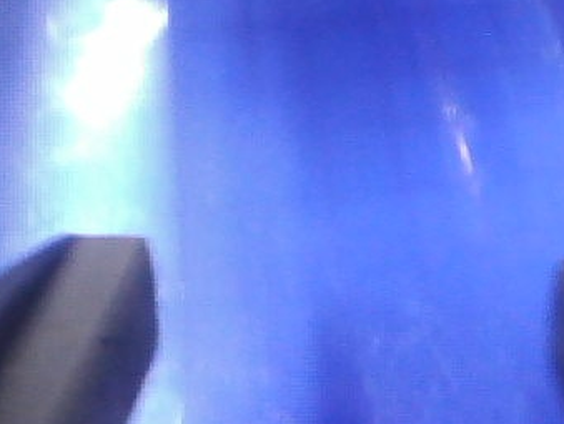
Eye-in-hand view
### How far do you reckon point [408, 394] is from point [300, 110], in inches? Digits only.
5.4

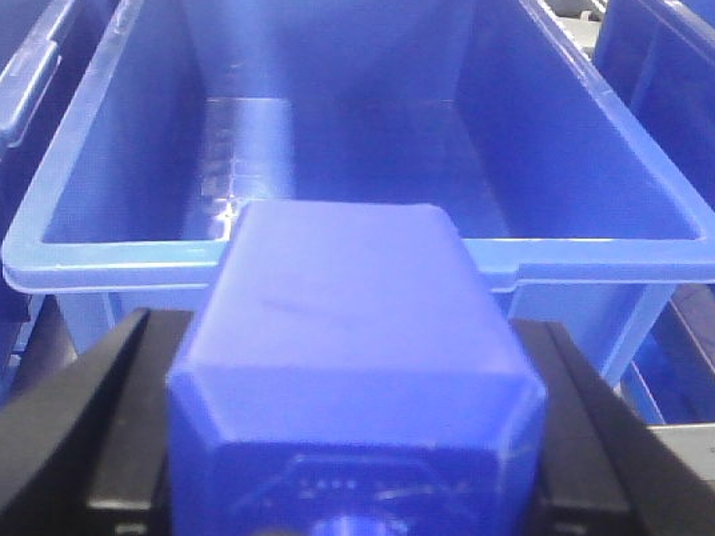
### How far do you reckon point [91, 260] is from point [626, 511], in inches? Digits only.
10.5

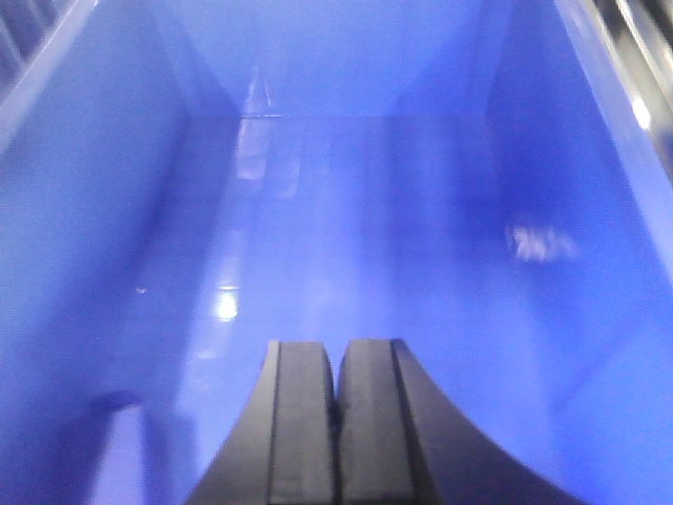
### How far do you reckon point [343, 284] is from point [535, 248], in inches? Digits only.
5.8

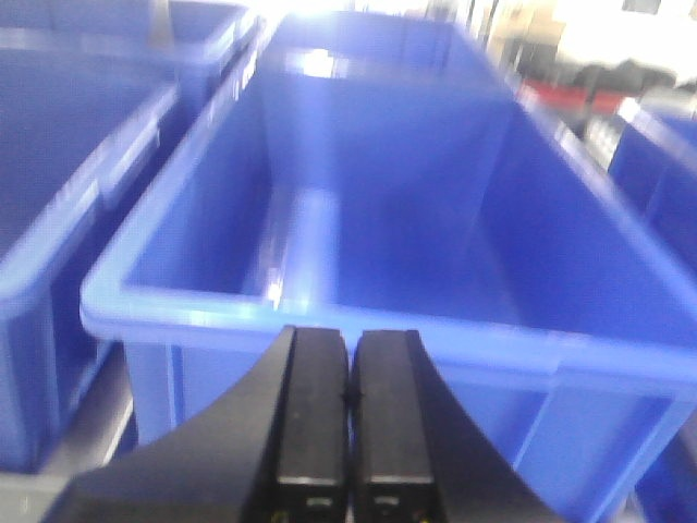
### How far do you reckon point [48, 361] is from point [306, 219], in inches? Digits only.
15.2

